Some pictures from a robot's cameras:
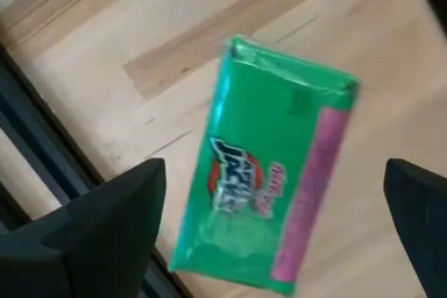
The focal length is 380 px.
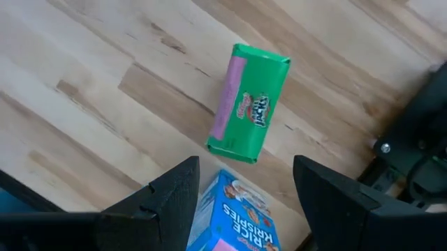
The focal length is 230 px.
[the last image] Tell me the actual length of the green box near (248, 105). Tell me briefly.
2.9 in end to end.
